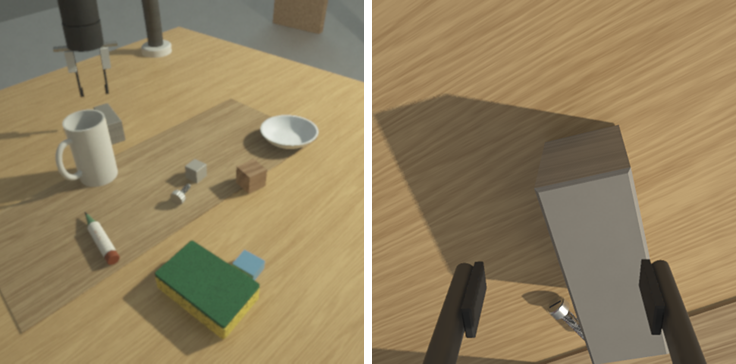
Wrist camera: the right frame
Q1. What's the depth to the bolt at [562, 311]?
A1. 20.6 cm, roughly.

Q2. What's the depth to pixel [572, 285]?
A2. 15.0 cm, roughly.

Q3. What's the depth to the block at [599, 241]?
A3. 14.1 cm, roughly.

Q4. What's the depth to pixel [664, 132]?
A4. 17.1 cm, roughly.

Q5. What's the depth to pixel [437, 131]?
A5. 17.7 cm, roughly.

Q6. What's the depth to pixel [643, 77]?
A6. 16.1 cm, roughly.

